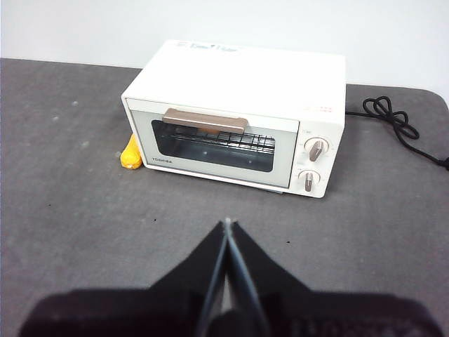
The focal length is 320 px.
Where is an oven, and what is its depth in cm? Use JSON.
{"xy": [245, 77], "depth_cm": 54.6}
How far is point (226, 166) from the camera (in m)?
0.591
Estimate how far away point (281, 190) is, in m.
0.599
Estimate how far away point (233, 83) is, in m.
0.535
